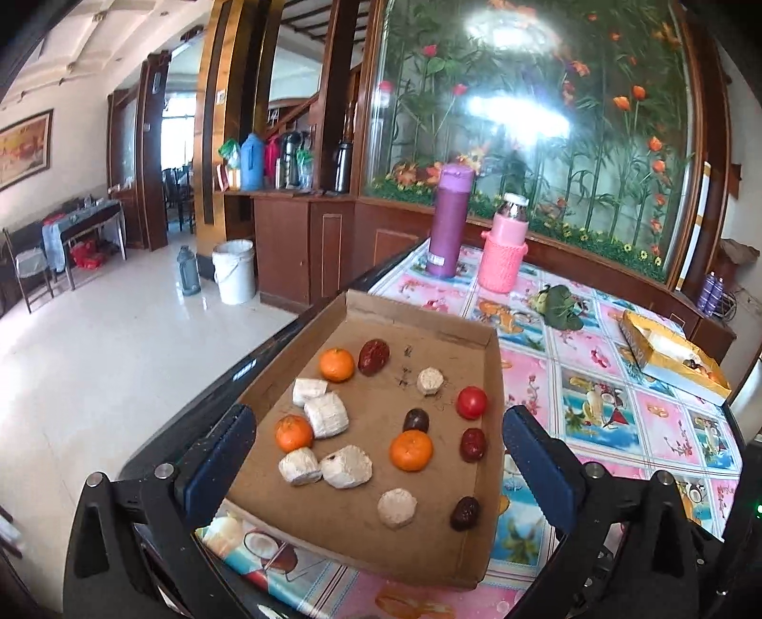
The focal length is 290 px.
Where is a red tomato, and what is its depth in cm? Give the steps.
Location: (472, 403)
Endpoints: (466, 419), (477, 386)
Span in pixels = sqrt((477 - 466)^2 + (419 - 386)^2) = 35 px
Real span ≈ 3.3 cm
Depth = focal length * real span / span in pixels = 290 * 3.3 / 35 = 27.3 cm
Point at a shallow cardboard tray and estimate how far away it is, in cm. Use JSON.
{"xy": [491, 376], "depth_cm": 29.7}
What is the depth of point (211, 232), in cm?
187.7
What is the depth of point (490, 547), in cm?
12.7
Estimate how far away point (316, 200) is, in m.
1.400
